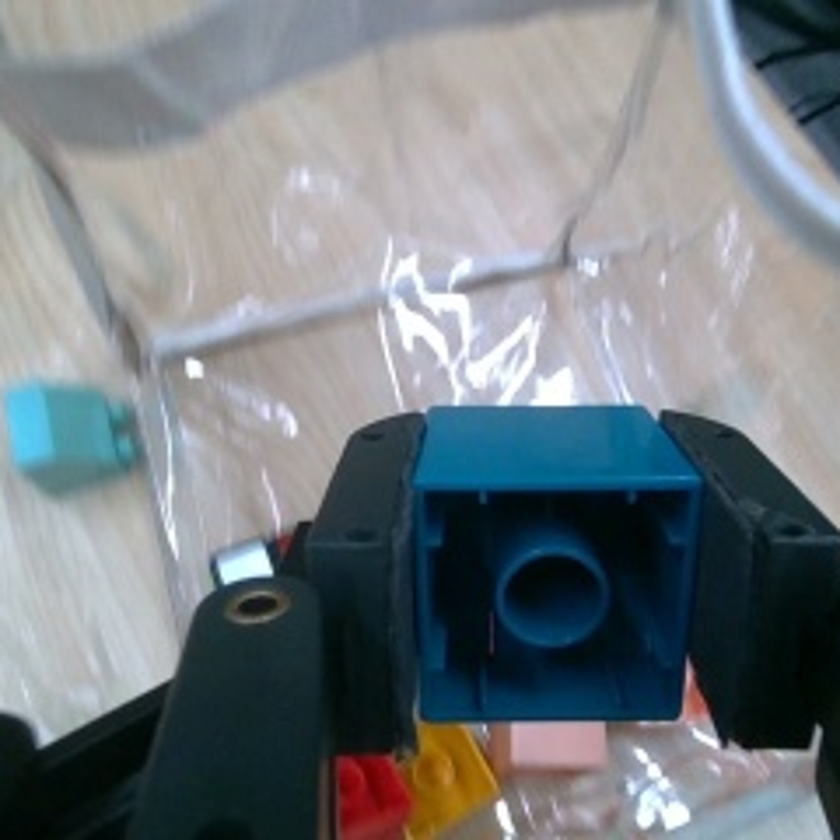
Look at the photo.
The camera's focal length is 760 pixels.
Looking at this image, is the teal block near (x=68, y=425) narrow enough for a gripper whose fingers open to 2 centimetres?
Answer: no
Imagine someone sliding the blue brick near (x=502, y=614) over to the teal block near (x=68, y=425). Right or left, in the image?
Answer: left
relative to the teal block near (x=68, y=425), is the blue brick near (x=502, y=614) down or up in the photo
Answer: down
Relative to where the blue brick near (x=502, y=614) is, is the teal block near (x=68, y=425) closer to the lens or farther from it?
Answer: farther
